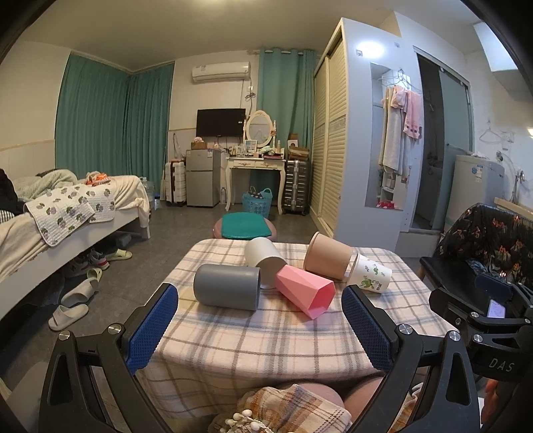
Suppose the lens is sharp at the distance of the tan paper cup at (328, 256). Is the teal-cushioned stool at (247, 226) blurry from being in front of the focus or behind the focus?
Behind the focus.
If I crop a thin strip at a time from the left side, which of the teal-cushioned stool at (247, 226) or the white cup at (369, 274) stays in the picture longer?
The white cup.
Looking through the camera, which side of the teal-cushioned stool at (247, 226) does the white cup at (369, 274) sit on, right or left?
Right.
Stretching a string straight from the camera to each, which of the white cup at (369, 274) or the teal-cushioned stool at (247, 226) needs less string?
The white cup.
A speaker who always confuses left and right asks for 'the left one' of the tan paper cup at (328, 256) and the grey cup at (219, 284) in this picture. Which do they actually want, the tan paper cup at (328, 256) or the grey cup at (219, 284)?
The tan paper cup.
